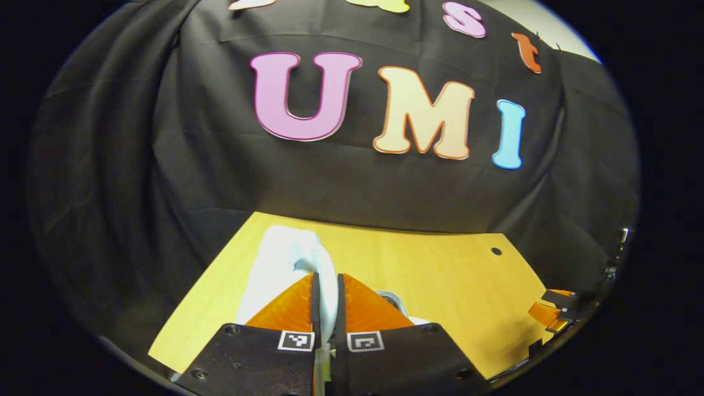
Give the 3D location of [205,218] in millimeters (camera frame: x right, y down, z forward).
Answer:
(-574, 100, 671)

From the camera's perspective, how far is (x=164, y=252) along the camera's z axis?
555 millimetres

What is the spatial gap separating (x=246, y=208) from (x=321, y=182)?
0.321 m

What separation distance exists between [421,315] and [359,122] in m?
0.594

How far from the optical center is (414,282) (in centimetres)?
51.4

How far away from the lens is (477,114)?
0.528 meters

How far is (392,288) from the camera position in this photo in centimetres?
48.7

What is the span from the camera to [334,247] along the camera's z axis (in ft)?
2.006

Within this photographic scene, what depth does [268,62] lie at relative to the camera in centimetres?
43.7

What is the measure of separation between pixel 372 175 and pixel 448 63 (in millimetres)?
478

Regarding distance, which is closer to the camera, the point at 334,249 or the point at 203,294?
the point at 203,294

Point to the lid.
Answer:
(270,271)

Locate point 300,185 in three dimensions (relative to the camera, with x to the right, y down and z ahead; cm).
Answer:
(-16.6, -4.6, 65.2)

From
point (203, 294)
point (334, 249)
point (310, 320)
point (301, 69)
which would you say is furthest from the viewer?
point (334, 249)

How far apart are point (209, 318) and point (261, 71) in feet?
2.412

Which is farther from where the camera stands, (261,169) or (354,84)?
(261,169)

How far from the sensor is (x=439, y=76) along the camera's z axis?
1.555 feet

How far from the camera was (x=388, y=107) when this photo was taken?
1.715 ft
